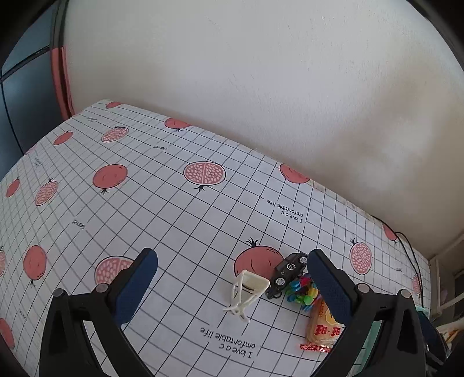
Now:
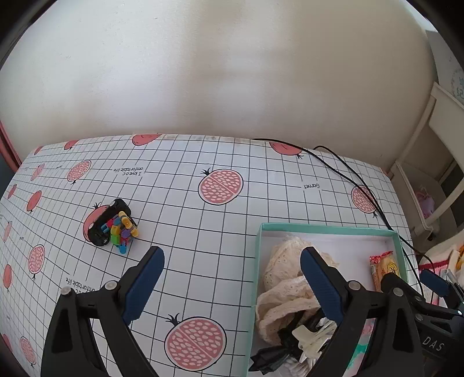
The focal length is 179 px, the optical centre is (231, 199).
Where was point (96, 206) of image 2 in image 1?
[252, 244]
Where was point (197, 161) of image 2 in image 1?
[346, 227]
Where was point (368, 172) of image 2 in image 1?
[422, 264]
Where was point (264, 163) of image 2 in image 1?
[380, 243]
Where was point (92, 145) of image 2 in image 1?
[220, 145]
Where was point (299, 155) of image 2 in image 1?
[395, 242]
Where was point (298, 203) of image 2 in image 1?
[393, 281]
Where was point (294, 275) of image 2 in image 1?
hidden
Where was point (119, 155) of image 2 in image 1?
[268, 183]
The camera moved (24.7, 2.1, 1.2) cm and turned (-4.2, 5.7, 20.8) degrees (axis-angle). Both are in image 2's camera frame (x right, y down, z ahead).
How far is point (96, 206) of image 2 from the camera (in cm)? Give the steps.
Match in image 1: (252, 244)
Lens distortion: too large to triangulate
Depth by eye ≈ 23.4 cm
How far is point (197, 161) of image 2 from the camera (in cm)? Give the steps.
Match in image 1: (346, 227)
Lens distortion: too large to triangulate
Depth by eye ≈ 29.4 cm
